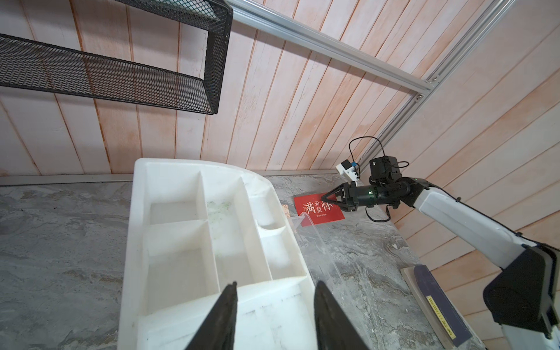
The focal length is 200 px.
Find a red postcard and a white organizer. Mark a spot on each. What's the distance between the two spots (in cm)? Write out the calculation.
Red postcard: pixel (323, 212), depth ≈ 61.5 cm
White organizer: pixel (222, 226), depth ≈ 23.8 cm
Difference in the image plane ≈ 22.0 cm
Depth difference = 61.5 - 23.8 = 37.7 cm
Straight-line distance = √(difference in the image plane² + depth difference²) = √(22.0² + 37.7²) = 43.6 cm
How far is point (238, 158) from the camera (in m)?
0.595
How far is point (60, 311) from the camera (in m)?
0.287
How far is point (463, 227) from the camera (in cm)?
39.4
